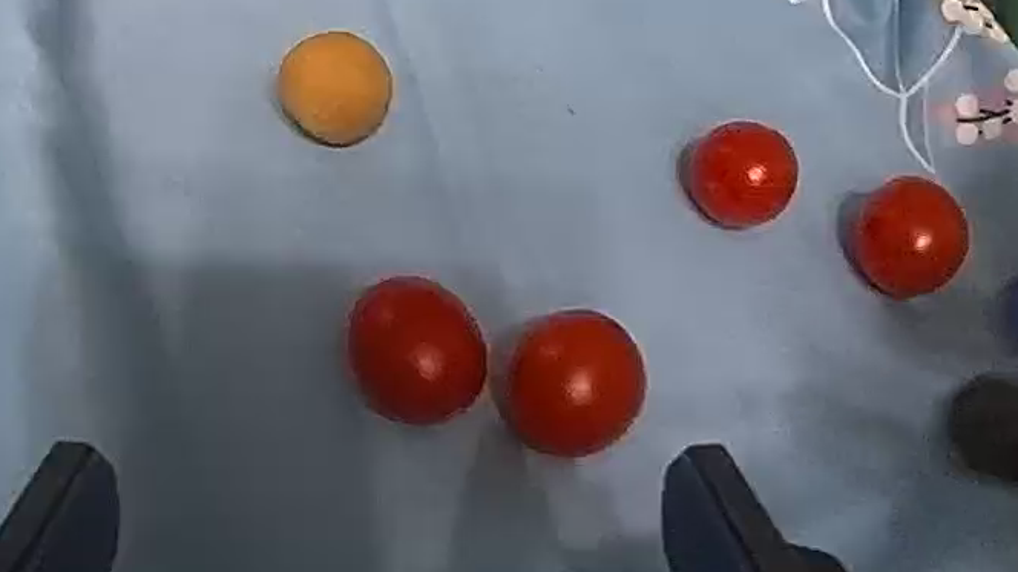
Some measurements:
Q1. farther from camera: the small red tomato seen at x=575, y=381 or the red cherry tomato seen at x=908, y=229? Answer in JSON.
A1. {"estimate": "red cherry tomato"}

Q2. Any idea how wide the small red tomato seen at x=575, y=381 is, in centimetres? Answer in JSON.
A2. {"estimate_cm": 2.8}

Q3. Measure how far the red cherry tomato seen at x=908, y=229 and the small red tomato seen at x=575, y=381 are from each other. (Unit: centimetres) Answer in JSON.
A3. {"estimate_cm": 10.6}

